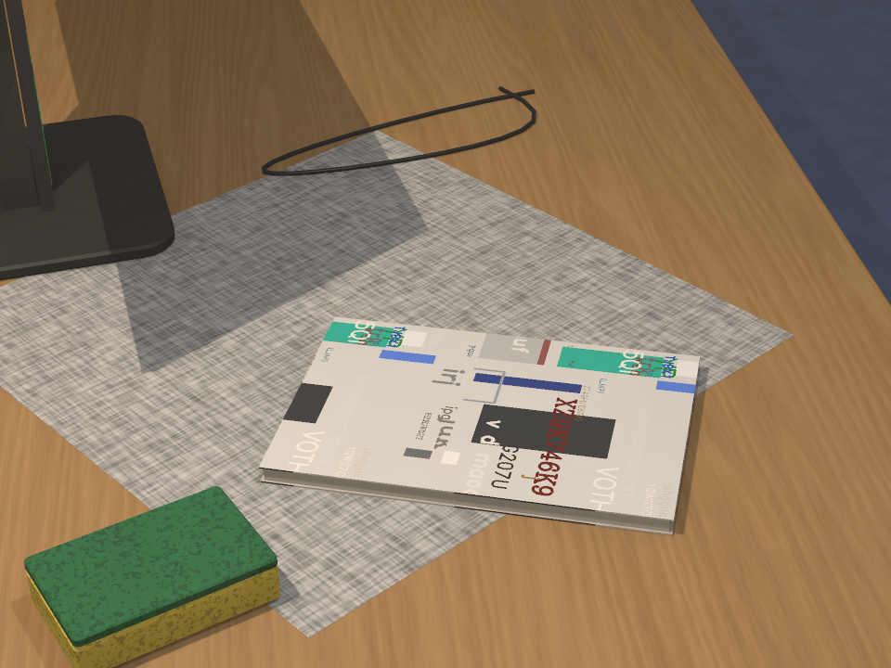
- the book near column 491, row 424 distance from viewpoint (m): 0.97
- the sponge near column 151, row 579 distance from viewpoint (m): 0.83
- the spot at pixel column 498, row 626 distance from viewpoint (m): 0.84
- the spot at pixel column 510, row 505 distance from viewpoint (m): 0.91
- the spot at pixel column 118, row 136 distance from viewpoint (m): 1.29
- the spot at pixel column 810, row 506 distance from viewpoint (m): 0.92
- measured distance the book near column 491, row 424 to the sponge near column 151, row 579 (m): 0.23
